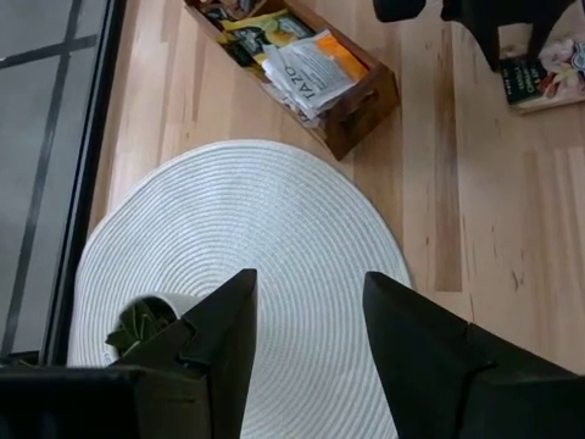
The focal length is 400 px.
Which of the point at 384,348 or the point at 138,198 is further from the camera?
the point at 138,198

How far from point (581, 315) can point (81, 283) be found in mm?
474

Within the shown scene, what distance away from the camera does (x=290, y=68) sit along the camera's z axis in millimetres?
311

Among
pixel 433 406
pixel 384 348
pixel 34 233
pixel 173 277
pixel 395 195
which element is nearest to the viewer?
pixel 433 406

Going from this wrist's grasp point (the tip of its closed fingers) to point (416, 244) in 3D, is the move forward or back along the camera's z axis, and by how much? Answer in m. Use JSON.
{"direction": "forward", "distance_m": 0.219}

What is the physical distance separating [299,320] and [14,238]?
1.94m

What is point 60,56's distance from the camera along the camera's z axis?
6.618 feet

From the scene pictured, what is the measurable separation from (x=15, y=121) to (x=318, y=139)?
2257mm

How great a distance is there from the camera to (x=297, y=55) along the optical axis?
32.2 centimetres

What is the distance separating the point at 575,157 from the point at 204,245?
32.8 centimetres

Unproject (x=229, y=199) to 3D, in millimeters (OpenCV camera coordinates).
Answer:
(-64, -20, 402)

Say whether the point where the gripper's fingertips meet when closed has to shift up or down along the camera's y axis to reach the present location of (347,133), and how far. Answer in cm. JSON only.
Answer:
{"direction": "up", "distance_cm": 9.5}

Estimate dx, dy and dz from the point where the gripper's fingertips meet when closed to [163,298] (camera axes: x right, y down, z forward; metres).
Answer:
(-0.110, 0.043, 0.202)

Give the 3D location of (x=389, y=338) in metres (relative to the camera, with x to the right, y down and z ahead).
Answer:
(0.021, 0.026, 0.088)

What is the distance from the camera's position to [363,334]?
0.33m

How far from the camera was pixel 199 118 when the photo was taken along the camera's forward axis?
44.3 cm

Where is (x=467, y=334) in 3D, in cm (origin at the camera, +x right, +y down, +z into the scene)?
(3.1, 2.1, 7.1)

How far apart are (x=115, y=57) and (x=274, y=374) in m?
0.45

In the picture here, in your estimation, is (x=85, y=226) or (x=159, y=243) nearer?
(x=159, y=243)

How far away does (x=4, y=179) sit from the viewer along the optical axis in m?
1.93

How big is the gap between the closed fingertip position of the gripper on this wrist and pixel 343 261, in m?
0.24

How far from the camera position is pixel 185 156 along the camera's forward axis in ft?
1.43

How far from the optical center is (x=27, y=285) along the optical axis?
5.486ft

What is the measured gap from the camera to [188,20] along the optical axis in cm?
48.6

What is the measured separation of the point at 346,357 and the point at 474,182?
17.7cm

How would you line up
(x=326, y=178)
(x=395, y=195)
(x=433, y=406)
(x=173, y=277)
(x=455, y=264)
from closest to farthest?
1. (x=433, y=406)
2. (x=455, y=264)
3. (x=395, y=195)
4. (x=326, y=178)
5. (x=173, y=277)

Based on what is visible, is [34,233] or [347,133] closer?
[347,133]
